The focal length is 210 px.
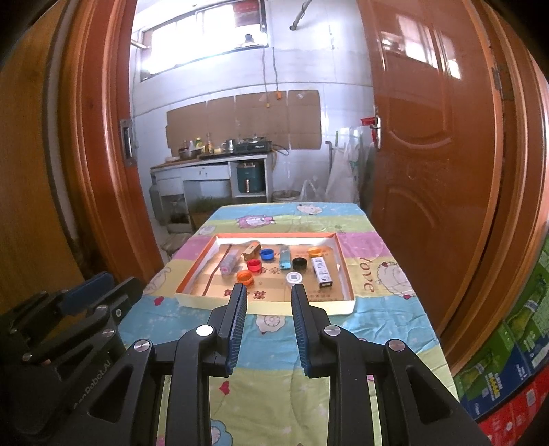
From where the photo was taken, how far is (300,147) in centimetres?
209.8

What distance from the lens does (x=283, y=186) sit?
2.277m

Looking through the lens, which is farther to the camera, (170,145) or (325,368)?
(170,145)

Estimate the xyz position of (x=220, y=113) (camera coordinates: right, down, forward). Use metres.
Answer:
(-0.551, -1.346, 2.019)

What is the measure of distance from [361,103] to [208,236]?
217.5 cm

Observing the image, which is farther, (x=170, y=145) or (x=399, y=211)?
(x=170, y=145)

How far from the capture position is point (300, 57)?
5.386 feet

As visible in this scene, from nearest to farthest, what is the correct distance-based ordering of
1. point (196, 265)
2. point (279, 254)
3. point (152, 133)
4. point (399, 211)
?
point (196, 265) → point (279, 254) → point (399, 211) → point (152, 133)

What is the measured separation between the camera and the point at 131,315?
0.314m

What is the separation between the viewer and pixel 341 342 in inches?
2.82

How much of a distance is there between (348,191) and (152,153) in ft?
7.800

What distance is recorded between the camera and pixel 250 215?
2.366 feet

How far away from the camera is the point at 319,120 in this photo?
1952mm

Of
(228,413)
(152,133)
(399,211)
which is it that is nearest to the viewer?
(228,413)

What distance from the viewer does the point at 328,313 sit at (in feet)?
1.003

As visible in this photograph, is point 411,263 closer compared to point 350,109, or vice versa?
point 411,263

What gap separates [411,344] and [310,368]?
27.7cm

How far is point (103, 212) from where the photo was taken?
0.957ft

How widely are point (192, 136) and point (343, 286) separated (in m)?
2.423

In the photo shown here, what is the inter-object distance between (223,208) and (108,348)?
77.4 cm

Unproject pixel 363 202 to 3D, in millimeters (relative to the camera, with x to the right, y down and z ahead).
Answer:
(777, -274, 1649)

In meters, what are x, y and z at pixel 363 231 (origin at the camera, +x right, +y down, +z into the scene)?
(0.265, -0.011, 0.564)

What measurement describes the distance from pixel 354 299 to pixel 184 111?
102.40 inches
